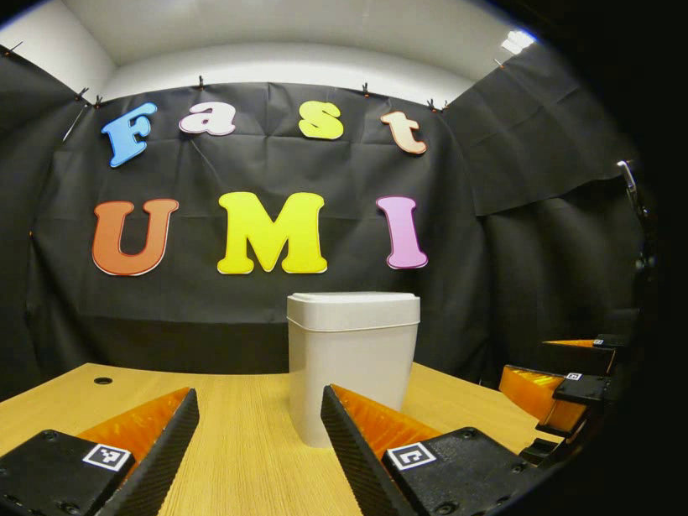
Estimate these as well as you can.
Could you estimate how far the white garbage bin @ (351, 366) is from the camera? Approx. 33.0 centimeters
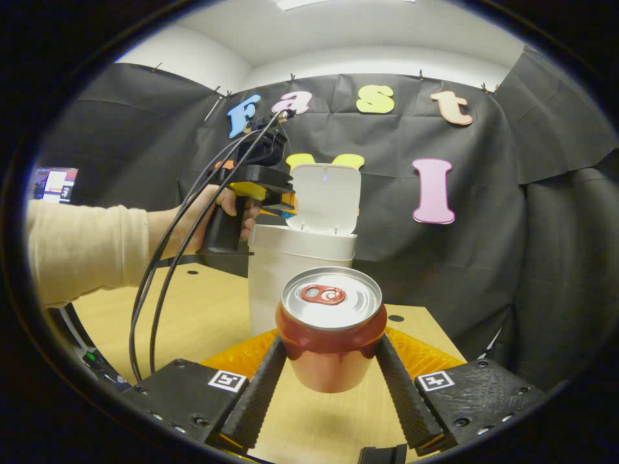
Could you estimate how far the red aluminium can @ (331, 335) is from the camera? Approx. 9.2 centimeters
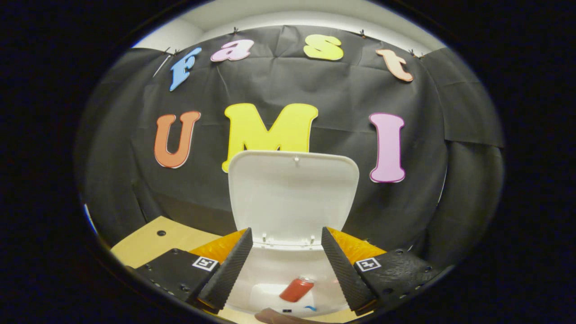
Could you estimate how far the spot at (277, 135) is from the camera? Approx. 49.4 centimeters
